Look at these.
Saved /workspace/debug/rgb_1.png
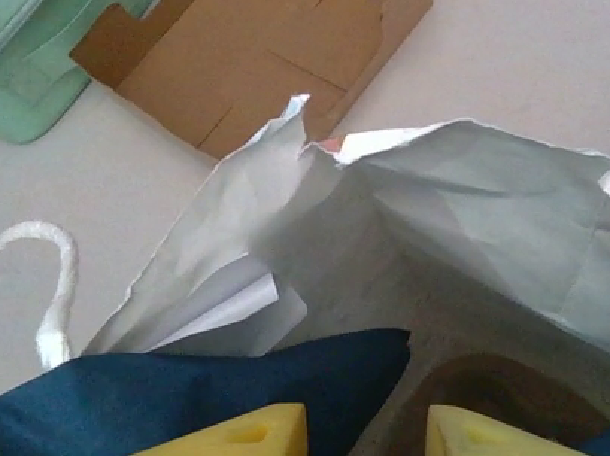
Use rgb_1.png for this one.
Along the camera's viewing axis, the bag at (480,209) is 121 mm out.
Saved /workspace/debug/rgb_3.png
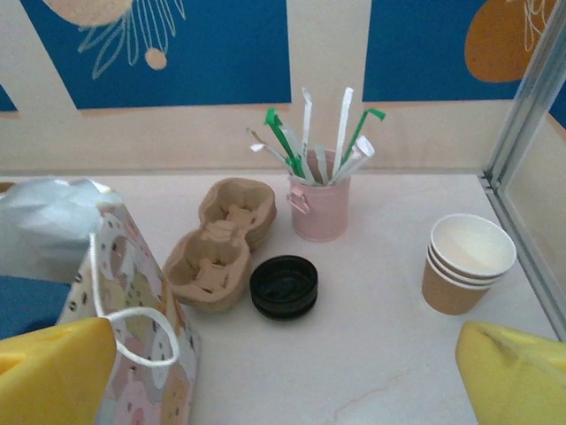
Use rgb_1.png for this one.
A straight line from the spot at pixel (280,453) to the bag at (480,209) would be 69 mm long.
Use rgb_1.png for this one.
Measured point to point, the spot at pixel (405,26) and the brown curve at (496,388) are 277 mm apart.
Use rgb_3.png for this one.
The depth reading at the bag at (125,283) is 257 mm.
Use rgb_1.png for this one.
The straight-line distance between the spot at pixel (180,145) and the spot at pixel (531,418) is 335 mm.
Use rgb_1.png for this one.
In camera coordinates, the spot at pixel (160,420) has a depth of 107 mm.
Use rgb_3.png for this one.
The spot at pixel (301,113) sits 637 mm from the camera.
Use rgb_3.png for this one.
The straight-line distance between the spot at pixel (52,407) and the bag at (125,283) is 198 mm.
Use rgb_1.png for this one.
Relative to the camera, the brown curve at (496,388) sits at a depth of 275 mm.
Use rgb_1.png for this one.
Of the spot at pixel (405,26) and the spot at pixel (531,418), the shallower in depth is the spot at pixel (531,418).
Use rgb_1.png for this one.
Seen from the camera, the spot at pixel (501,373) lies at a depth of 274 mm.
